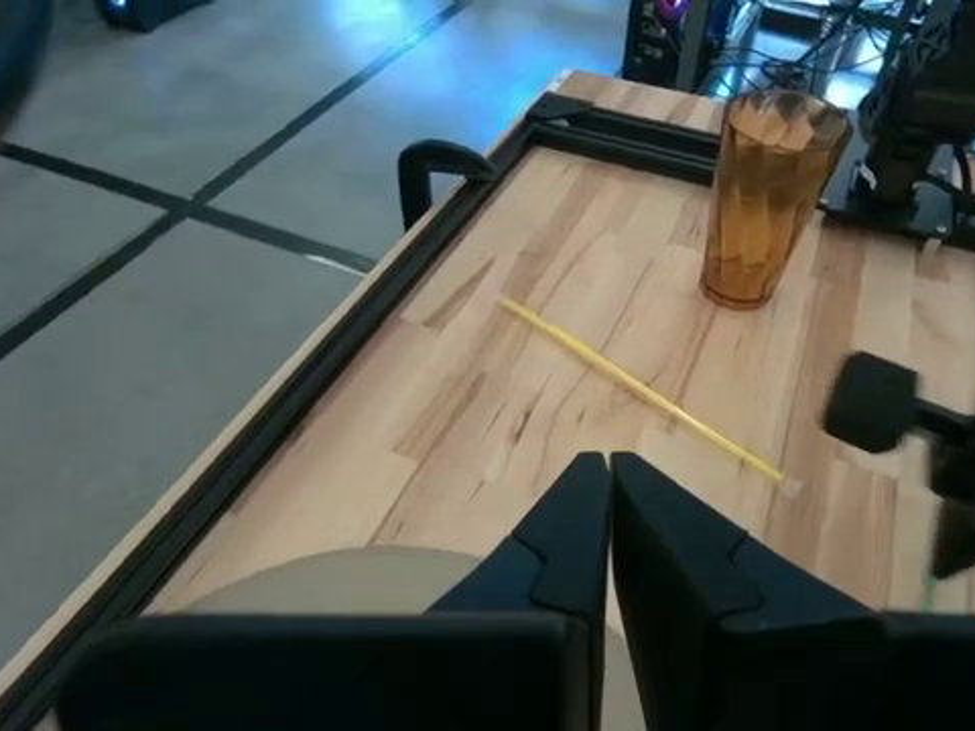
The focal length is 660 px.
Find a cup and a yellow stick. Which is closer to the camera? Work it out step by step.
Cup: pixel (787, 133), depth ≈ 44.5 cm
Yellow stick: pixel (512, 305), depth ≈ 55.3 cm
Comparison: 44.5 < 55.3
Closer: cup
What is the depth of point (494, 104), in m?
2.50
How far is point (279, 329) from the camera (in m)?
1.69
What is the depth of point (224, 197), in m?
2.06
